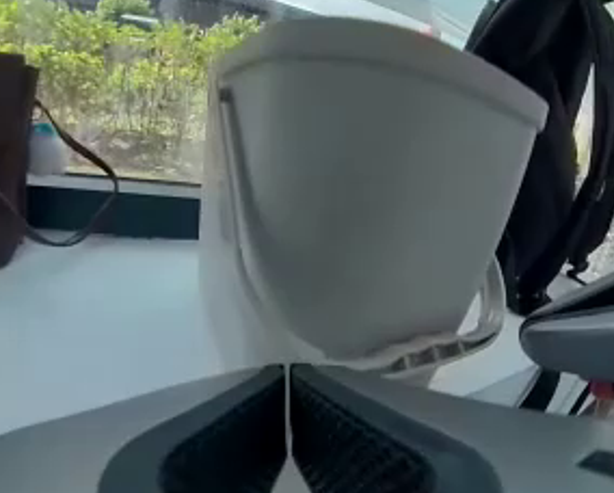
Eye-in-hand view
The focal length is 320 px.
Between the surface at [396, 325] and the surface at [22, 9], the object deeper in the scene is the surface at [22, 9].
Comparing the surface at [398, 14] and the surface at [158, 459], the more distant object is the surface at [398, 14].
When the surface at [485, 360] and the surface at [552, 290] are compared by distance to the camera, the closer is the surface at [485, 360].
